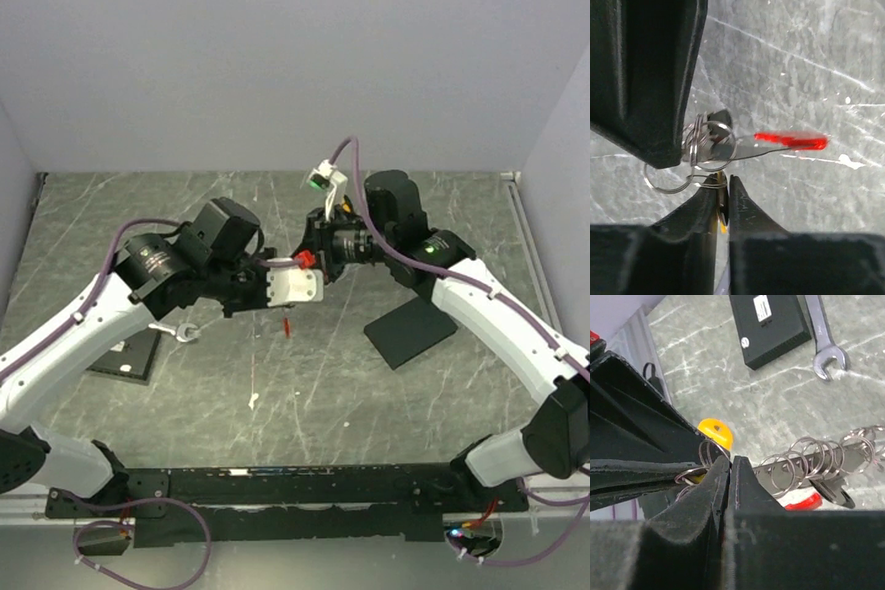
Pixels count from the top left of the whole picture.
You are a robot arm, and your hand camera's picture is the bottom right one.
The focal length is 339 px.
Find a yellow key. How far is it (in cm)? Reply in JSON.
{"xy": [713, 433], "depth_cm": 18.8}
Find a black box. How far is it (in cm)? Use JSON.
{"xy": [766, 309], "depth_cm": 50.2}
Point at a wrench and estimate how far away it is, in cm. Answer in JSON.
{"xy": [816, 305], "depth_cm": 47.7}
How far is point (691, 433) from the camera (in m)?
0.173
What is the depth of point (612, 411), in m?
0.151
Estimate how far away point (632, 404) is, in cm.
16.4
